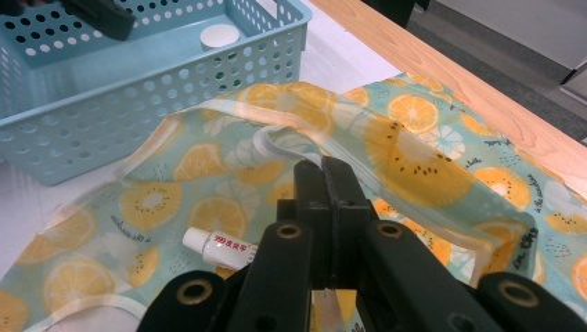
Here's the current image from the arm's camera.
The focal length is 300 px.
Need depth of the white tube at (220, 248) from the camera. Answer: 18.7 cm
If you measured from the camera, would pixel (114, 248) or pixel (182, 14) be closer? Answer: pixel (114, 248)
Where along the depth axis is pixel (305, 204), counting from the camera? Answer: 8.0 cm
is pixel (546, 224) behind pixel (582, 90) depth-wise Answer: no
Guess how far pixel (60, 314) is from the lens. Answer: 20.2 cm
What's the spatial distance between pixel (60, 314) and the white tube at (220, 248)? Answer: 12.4 cm
